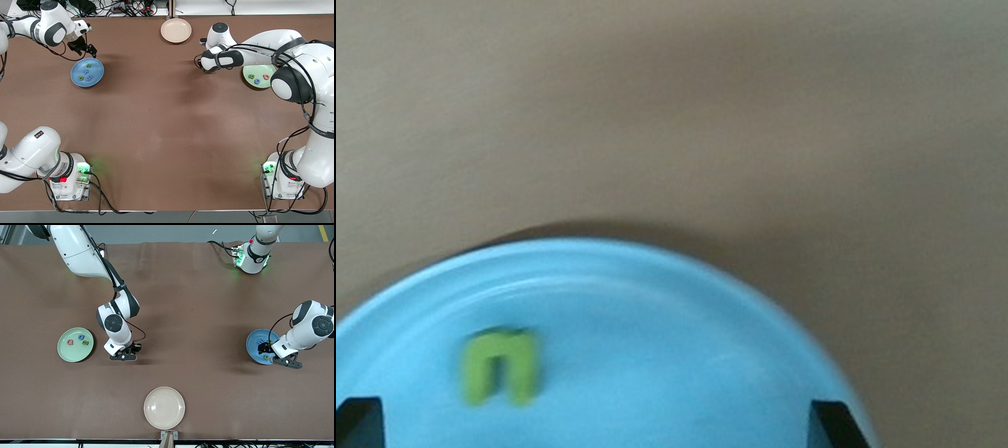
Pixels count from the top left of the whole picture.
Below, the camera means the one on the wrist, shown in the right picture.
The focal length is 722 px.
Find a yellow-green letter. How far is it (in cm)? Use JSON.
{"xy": [500, 342], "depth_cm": 22.9}
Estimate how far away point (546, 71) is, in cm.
23.3
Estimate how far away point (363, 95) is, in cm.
23.1
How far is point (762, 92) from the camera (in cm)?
23.8
